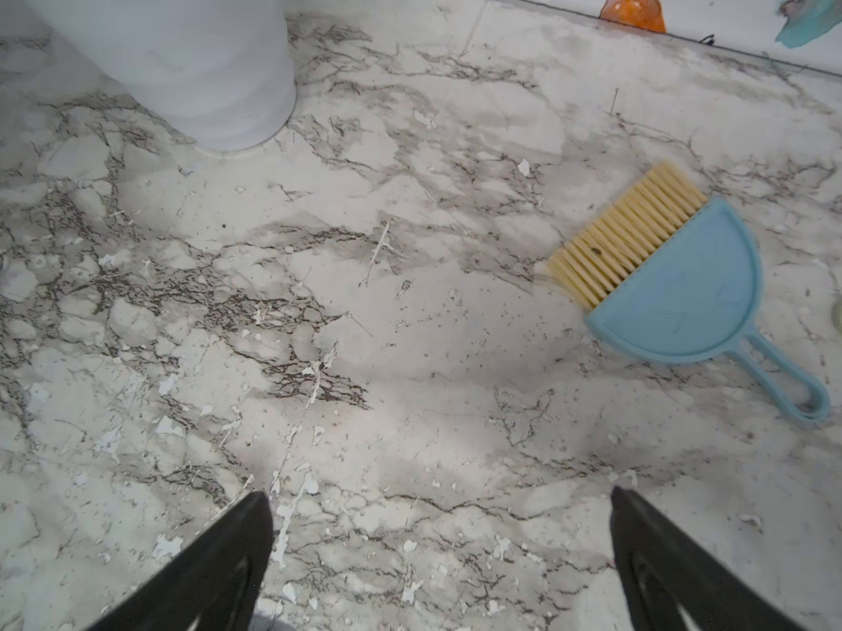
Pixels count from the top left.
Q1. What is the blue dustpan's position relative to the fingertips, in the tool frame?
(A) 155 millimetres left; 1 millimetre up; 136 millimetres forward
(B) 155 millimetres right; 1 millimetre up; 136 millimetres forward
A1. B

